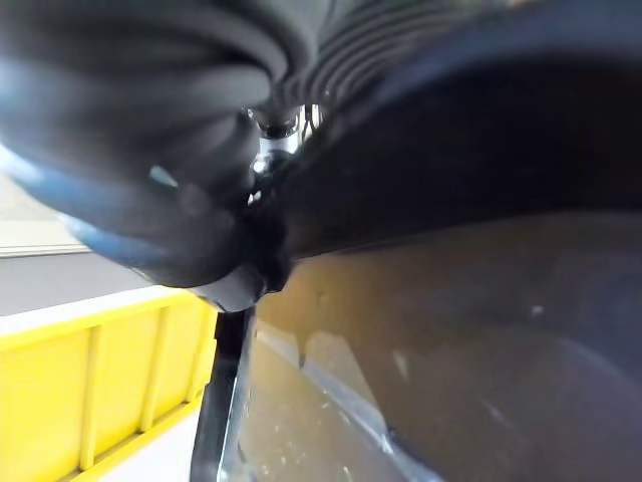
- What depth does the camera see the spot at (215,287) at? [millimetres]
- Looks like 99 mm.
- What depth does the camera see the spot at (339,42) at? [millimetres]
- Looks like 61 mm.
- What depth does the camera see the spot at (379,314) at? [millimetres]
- Looks like 90 mm.
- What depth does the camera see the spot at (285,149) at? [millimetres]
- Looks like 133 mm.
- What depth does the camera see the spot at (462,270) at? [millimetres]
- Looks like 74 mm.
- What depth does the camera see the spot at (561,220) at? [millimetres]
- Looks like 64 mm.
